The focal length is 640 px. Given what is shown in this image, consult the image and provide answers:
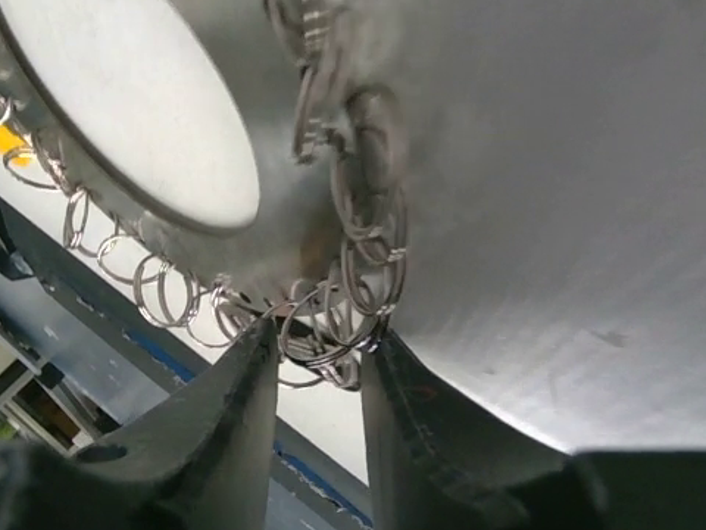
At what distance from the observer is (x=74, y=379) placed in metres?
0.694

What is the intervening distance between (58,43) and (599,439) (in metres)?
0.147

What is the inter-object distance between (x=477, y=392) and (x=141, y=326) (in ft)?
0.679

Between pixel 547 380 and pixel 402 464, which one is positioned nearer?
pixel 402 464

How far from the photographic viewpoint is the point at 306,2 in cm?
9.0

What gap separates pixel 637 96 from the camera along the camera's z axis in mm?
73

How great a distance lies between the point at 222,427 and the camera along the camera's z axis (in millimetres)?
81

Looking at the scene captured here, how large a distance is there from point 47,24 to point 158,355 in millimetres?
218

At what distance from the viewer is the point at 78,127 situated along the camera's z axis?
170 mm

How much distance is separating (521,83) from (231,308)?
129 mm

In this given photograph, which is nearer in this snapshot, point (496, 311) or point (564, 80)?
point (564, 80)

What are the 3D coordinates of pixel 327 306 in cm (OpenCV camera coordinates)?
(-0.6, 0.9, 14.3)

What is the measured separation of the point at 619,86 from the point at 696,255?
0.026m

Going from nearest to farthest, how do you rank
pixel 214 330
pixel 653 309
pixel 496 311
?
1. pixel 653 309
2. pixel 496 311
3. pixel 214 330

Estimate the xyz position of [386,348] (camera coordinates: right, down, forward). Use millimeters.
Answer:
(6, 15, 119)

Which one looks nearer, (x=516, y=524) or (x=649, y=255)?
(x=516, y=524)

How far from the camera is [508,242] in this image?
0.104m

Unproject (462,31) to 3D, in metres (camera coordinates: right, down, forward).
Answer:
(0.014, -0.030, 0.080)

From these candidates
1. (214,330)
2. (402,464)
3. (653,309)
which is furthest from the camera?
(214,330)

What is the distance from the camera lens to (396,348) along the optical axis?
4.69 inches

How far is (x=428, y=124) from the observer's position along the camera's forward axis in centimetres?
9.5

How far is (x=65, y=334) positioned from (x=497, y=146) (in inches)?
18.99

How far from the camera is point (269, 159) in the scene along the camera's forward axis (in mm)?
124
